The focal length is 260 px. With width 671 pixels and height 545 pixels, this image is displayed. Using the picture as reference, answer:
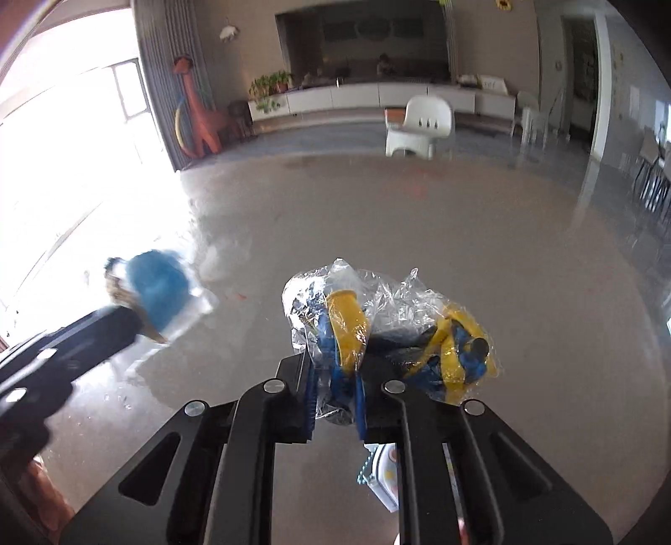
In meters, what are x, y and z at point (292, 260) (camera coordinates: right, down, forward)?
(-0.041, -0.015, 0.240)

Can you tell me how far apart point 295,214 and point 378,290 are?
0.686 ft

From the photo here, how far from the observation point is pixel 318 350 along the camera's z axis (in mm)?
102

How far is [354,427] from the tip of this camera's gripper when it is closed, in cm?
5.1

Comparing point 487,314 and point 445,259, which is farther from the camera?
point 445,259

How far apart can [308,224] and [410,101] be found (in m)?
1.238

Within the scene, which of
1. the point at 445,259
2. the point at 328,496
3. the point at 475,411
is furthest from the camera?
the point at 445,259

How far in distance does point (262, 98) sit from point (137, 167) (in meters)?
1.897

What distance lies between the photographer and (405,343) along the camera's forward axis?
10.6cm

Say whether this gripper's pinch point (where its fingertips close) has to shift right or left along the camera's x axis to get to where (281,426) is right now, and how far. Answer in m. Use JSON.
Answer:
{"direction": "left", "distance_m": 0.017}

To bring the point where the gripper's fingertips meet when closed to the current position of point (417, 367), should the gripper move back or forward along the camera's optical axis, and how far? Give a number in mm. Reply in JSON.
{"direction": "back", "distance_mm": 28}

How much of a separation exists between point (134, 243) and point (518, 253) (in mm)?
536

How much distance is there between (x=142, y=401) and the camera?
5.67 inches

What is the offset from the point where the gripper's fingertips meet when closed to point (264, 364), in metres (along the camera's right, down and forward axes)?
(-0.051, 0.024, 0.037)

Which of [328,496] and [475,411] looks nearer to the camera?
[475,411]

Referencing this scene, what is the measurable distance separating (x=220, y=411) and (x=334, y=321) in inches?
2.23

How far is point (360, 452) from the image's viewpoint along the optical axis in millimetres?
119

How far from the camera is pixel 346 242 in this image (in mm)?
250

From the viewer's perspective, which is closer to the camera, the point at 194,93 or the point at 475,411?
the point at 475,411

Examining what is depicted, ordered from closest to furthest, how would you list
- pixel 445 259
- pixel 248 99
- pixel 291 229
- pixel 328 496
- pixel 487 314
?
pixel 328 496
pixel 487 314
pixel 445 259
pixel 291 229
pixel 248 99

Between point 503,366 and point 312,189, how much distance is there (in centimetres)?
31.0

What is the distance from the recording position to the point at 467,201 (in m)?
0.285

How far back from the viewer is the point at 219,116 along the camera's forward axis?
2.202 meters

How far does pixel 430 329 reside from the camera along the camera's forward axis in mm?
106

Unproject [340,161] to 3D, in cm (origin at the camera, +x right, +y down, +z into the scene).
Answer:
(0.7, -20.1, 41.6)

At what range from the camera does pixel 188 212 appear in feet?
1.190

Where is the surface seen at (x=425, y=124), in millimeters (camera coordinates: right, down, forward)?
(453, -772, 1085)
